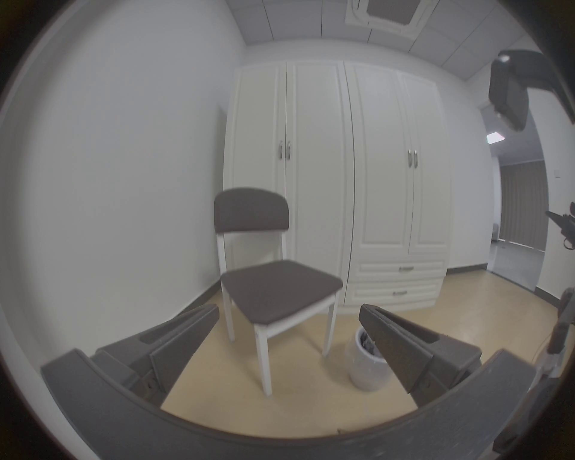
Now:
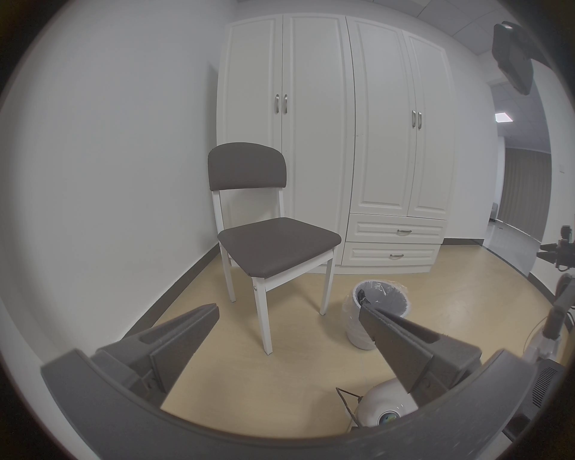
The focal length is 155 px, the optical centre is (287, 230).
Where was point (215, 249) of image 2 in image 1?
[216, 285]
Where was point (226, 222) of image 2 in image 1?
[229, 263]
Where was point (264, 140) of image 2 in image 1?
[269, 184]
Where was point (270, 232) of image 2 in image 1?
[272, 276]
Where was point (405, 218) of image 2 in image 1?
[406, 255]
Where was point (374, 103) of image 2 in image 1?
[371, 146]
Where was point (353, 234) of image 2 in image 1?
[355, 274]
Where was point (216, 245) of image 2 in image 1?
[218, 282]
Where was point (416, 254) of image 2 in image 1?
[419, 289]
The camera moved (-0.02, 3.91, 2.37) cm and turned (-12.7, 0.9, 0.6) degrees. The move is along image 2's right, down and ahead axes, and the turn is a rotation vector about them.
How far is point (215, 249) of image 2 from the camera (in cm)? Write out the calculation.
In image 1: (216, 285)
Lens distortion: too large to triangulate
Estimated depth ≈ 125.2 cm
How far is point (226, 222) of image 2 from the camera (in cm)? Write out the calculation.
In image 1: (229, 263)
Lens distortion: small
Corrected for the turn = (229, 263) rotated by (12.7, -0.9, -0.6) degrees = (228, 229)
Disparity in y = 229 - 222 = 7 px, too small to triangulate
Estimated depth ≈ 98.2 cm
